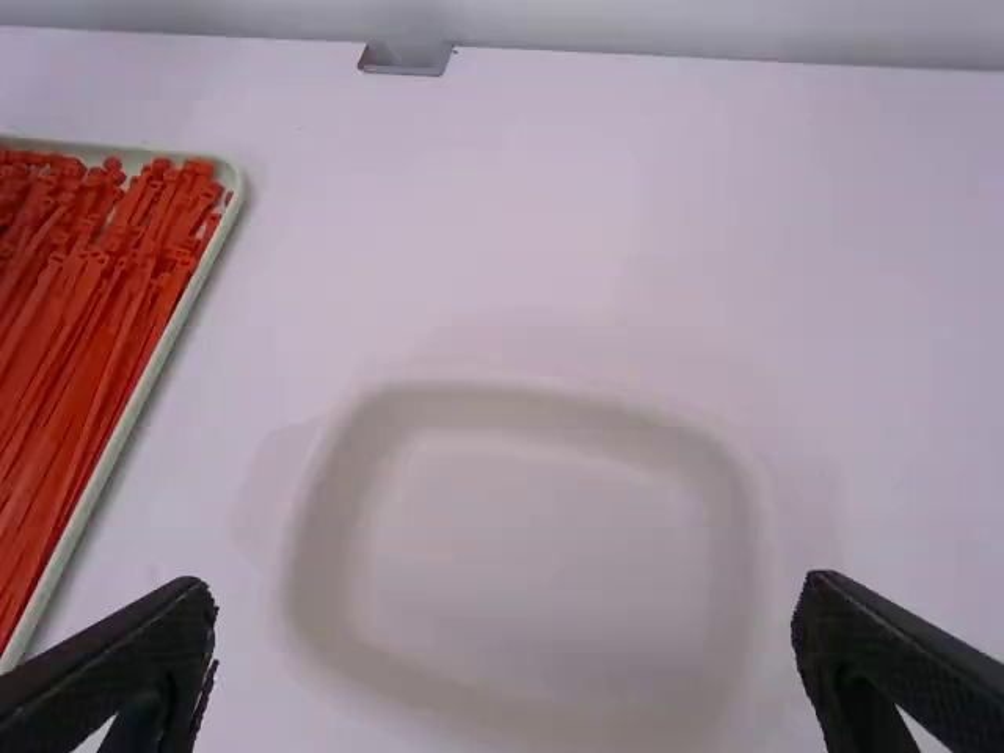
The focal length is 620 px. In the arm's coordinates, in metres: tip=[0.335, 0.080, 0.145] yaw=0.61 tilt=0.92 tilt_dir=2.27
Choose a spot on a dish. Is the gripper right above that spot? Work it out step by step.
Dish: pixel (518, 542)
Spot straight below the gripper: (560, 657)
Gap right in the picture ≈ -0.016 m
Gap up in the picture ≈ 0.048 m
Picture right, in the arm's axes = (cos(yaw), sin(yaw)) = (cos(0.61), sin(0.61)) = (0.820, 0.573)
Picture up, in the arm's axes = (-sin(yaw), cos(yaw)) = (-0.573, 0.820)
Move = gap right × picture right + gap up × picture up = -0.016 × (0.820, 0.573) + 0.048 × (-0.573, 0.820) = (-0.041, 0.030) m
Goal = tip + move = (0.335, 0.080) + (-0.041, 0.030) = (0.294, 0.110) m
Length of the move = √((-0.041)² + 0.030²) = 0.051 m
Lined up (within 0.02 m)? 0.051 ≥ 0.02, so no
